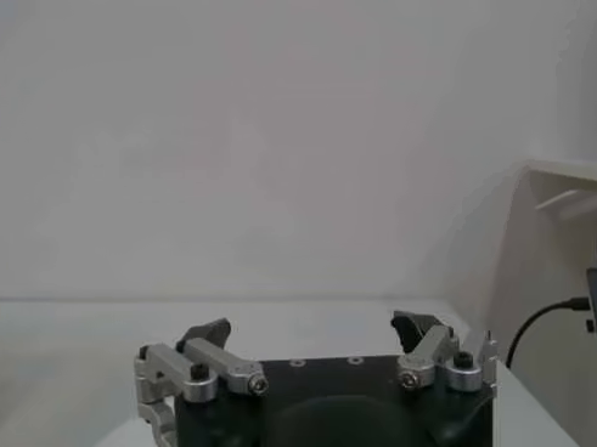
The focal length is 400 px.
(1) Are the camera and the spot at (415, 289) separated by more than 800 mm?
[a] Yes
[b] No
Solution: b
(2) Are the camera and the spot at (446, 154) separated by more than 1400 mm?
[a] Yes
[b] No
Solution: b
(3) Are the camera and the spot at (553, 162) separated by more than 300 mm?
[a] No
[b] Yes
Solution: b
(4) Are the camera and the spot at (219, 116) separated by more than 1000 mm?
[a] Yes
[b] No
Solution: b
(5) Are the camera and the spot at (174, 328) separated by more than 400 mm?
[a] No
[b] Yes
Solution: b
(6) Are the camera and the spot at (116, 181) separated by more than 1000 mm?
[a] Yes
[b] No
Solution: b
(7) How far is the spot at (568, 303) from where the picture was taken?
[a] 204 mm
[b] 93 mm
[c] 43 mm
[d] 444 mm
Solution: d
